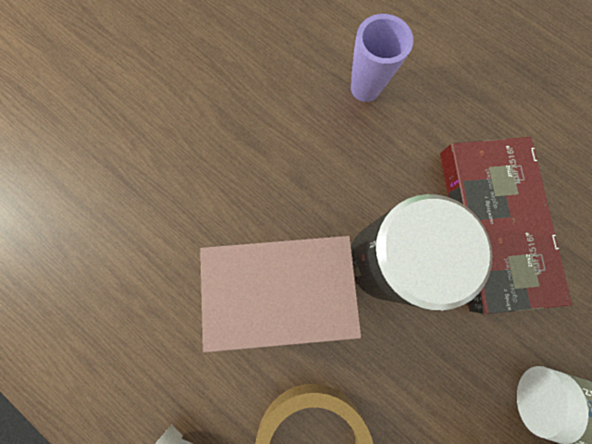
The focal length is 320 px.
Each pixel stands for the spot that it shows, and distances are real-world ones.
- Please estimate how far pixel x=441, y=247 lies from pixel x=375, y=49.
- Approx. 21.2 centimetres.
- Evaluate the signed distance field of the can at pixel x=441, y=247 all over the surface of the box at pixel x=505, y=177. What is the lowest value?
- Approx. 3.5 centimetres.
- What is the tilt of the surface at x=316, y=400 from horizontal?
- Approx. 0 deg.
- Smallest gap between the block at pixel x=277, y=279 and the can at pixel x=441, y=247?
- Approx. 1.2 centimetres.
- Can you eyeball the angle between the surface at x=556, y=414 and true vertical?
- Approx. 0 deg.
